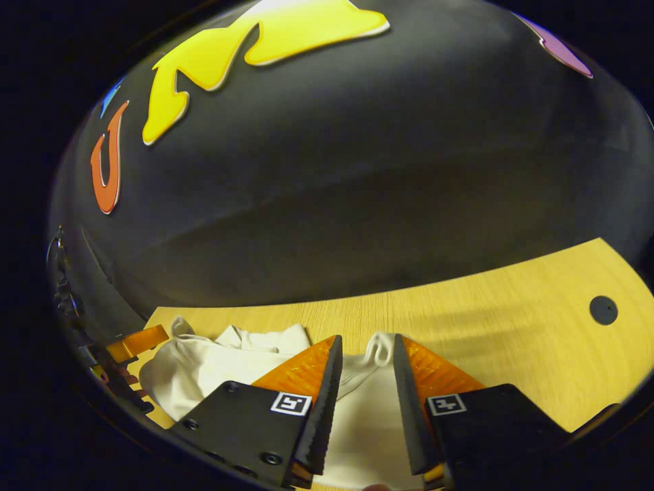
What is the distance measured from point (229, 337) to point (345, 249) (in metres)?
0.242

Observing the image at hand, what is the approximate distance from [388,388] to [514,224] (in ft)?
0.873

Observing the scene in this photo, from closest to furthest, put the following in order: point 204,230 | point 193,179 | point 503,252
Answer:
point 503,252 → point 193,179 → point 204,230

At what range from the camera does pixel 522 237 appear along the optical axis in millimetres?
207

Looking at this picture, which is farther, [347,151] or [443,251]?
[443,251]

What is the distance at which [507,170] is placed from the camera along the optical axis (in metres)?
0.168

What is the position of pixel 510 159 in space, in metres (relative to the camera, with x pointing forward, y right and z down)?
(0.160, 0.196, -0.113)

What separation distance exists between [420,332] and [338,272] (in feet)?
0.461

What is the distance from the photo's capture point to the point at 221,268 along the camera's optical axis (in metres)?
0.339

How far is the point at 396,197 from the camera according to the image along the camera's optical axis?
0.221m

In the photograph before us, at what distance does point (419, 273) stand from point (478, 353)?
0.483 ft

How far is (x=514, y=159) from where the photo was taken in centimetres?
15.8

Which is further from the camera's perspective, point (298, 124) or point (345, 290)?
point (345, 290)

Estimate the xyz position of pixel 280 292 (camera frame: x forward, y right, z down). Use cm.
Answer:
(34.2, -7.8, 8.4)

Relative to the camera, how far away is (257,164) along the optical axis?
0.229 metres

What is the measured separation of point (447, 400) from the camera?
0.170ft

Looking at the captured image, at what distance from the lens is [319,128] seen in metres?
0.194

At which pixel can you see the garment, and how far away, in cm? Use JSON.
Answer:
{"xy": [204, 365], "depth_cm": 25.1}
